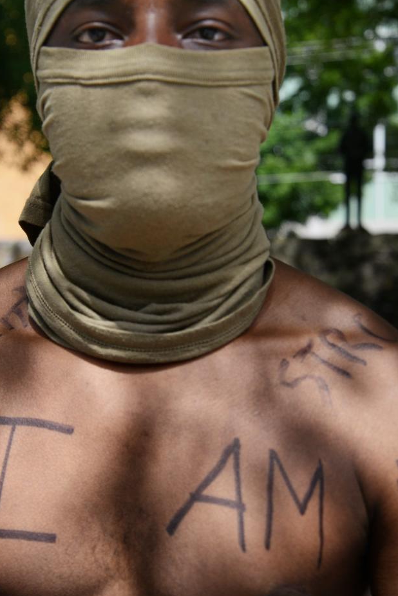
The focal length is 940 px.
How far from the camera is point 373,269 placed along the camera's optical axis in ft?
23.1

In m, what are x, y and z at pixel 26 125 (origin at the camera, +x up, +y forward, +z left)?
(1.72, 9.26, 1.71)

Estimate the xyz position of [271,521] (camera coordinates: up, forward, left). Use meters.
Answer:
(-0.37, 1.56, -0.12)

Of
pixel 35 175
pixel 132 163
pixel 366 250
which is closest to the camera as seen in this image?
pixel 132 163

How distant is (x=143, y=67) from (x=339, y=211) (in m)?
24.5

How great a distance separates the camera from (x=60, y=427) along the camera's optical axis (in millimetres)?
1643

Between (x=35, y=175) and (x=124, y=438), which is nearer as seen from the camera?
(x=124, y=438)

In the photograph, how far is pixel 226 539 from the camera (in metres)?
1.55

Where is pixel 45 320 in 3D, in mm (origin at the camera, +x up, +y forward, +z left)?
(-42, 1723, 283)

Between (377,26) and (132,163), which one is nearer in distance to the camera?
(132,163)

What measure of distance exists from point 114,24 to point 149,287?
454 mm

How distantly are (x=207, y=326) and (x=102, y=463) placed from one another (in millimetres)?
299

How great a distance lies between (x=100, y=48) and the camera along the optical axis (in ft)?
5.22

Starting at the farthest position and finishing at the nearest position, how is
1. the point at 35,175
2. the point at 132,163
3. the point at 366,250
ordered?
1. the point at 35,175
2. the point at 366,250
3. the point at 132,163

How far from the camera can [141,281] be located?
1656mm

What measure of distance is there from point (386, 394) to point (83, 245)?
597 mm

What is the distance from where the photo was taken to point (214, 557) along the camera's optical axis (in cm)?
155

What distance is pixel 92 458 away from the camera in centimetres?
162

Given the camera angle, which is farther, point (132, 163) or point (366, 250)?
point (366, 250)

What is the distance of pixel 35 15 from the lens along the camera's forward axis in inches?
67.5

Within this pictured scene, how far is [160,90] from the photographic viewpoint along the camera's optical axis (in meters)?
1.53

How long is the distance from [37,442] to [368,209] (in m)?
22.5

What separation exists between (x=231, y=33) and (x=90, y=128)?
30 centimetres
